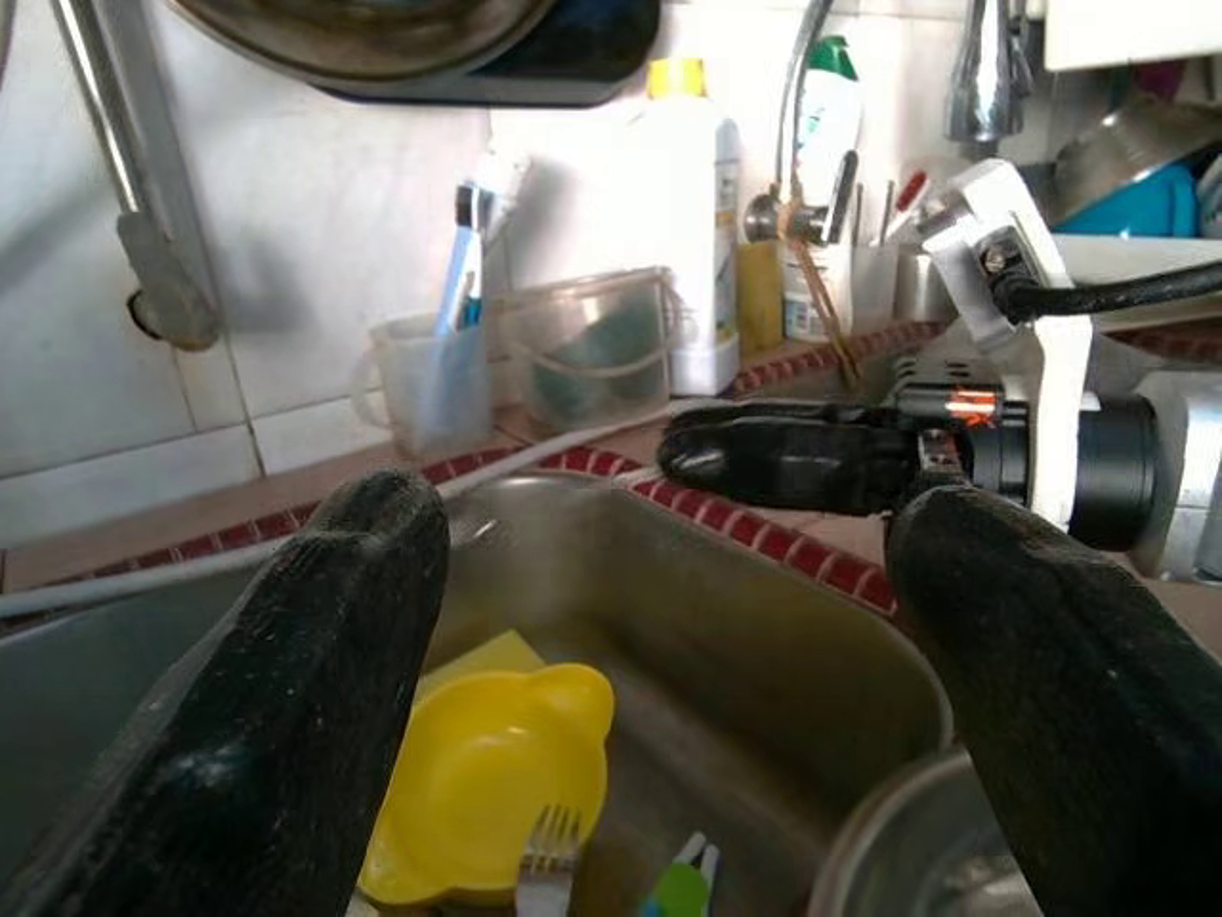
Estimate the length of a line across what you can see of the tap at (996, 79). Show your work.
Actual size ≈ 5.4 cm
Edges: (953, 69), (1031, 87)
Apparent size = √((1031 - 953)² + (87 - 69)²) = 80 px
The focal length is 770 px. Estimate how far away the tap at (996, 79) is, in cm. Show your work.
Distance from the camera = focal length · actual size / apparent size = 770 · 5.4 / 80 = 52.0 cm
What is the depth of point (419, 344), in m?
0.464
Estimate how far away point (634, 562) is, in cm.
46.1
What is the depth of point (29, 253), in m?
0.387
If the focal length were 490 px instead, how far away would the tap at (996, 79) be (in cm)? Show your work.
Distance from the camera = focal length · actual size / apparent size = 490 · 5.4 / 80 = 33.1 cm
